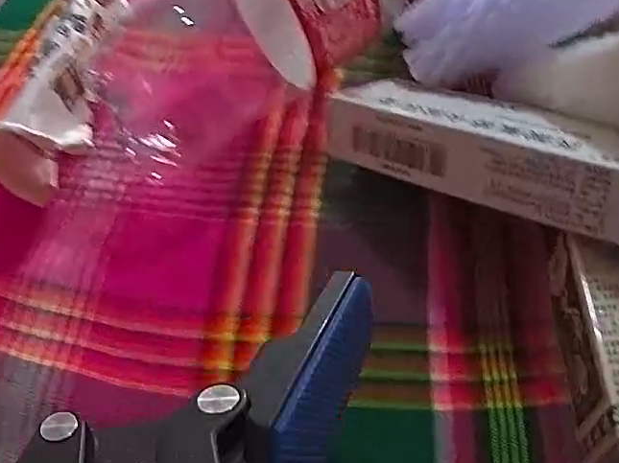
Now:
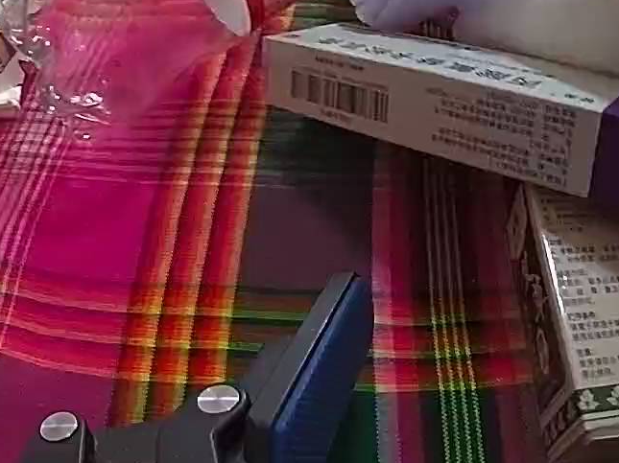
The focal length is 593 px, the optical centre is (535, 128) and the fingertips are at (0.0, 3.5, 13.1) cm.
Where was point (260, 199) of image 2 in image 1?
[322, 239]
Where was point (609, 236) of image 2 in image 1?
out of view
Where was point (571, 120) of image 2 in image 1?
[607, 179]
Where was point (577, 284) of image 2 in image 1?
[611, 317]
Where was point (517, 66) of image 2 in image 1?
[555, 127]
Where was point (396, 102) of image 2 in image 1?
[452, 159]
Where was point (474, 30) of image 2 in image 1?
[513, 89]
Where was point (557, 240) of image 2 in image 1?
[594, 280]
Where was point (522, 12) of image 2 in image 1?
[555, 75]
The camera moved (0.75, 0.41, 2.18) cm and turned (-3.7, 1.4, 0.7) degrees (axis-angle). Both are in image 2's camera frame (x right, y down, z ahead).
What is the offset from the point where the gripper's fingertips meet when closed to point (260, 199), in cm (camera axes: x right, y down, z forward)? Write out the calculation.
Match in image 1: (322, 239)
Lens distortion: too large to triangulate
Estimated depth ≈ 15.4 cm
Right of the camera ≈ -7.8 cm
Down from the camera ≈ 2.0 cm
From the fingertips = (right, down, depth) - fingertips = (-7.8, 2.0, 15.4) - (0.0, 3.5, 13.1) = (-7.8, -1.5, 2.3) cm
Is that point where the fingertips would close? no
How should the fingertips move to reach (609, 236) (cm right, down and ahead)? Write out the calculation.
Match in image 1: out of view, so can't triangulate
Estimated depth ≈ 13.5 cm
Right of the camera = (x - centre x) * depth / focal length = (609 - 535) * 13.5 / 593 = 1.7 cm
Down from the camera = (y - centre y) * depth / focal length = (236 - 128) * 13.5 / 593 = 2.5 cm
From the fingertips = (right, down, depth) - fingertips = (1.7, 2.5, 13.5) - (0.0, 3.5, 13.1) = (1.7, -1.0, 0.4) cm
Is that point where the fingertips would close? maybe
